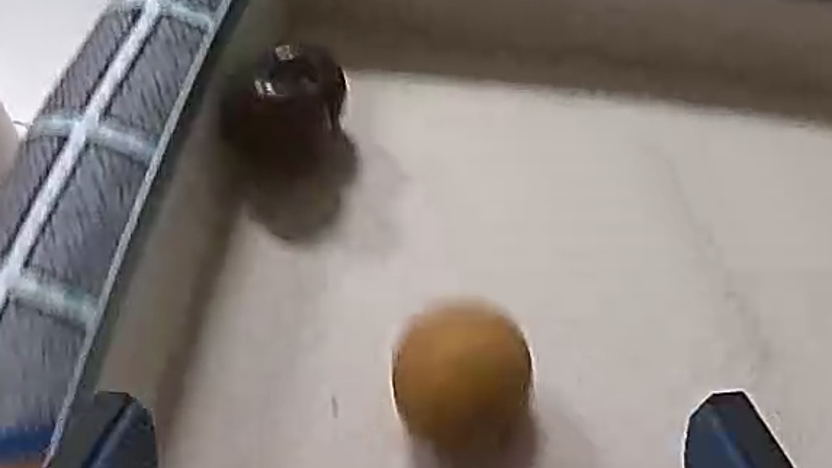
Operator: For the shallow white rectangular tray at (x=673, y=169) to come early in a sideways sweep across the picture, which side should the sweep start on, right or left?
Robot: Right
Operator: To remove the dark purple fruit at (x=278, y=117) from the shot by discarding one half, right or left, which half goes?
Robot: Left
Operator: To hold on to the dark purple fruit at (x=278, y=117) with a single half-width crop, which side should I cut away, left or right?
Robot: Right
